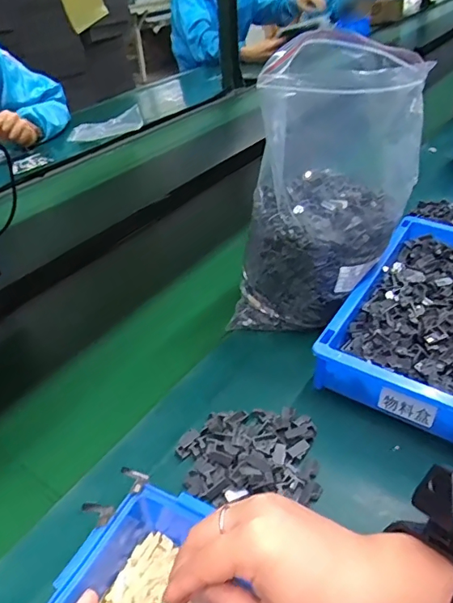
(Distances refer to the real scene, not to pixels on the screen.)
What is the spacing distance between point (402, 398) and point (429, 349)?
76 mm

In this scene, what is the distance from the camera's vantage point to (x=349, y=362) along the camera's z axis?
1.462ft

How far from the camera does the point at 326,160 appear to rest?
0.582 metres

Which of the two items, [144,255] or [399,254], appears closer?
[399,254]

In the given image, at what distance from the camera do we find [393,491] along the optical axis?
43.5 cm

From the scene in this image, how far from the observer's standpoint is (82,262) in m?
0.909

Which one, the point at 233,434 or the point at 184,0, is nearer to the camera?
the point at 233,434

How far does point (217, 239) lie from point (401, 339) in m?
0.519

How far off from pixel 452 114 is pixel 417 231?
758 millimetres

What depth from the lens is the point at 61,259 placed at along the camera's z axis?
0.890 meters

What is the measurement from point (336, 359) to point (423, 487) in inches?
7.33

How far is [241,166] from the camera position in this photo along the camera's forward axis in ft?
3.004

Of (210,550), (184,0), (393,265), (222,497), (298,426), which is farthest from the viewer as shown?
(184,0)

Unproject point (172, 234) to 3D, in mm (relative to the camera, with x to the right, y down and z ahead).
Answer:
(-108, -135, 956)

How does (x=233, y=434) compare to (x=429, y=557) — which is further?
(x=233, y=434)

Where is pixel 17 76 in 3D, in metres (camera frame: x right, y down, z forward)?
(-0.566, -0.610, 1.294)

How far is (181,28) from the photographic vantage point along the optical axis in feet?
6.497

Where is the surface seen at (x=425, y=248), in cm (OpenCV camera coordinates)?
(26.1, -6.9, 62.4)

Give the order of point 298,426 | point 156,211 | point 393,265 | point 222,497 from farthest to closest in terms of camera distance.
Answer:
point 156,211 → point 393,265 → point 298,426 → point 222,497

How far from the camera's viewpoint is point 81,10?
989 mm

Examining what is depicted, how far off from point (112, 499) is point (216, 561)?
0.198 metres

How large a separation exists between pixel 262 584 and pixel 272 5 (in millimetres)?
2477

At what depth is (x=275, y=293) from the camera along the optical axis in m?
0.543
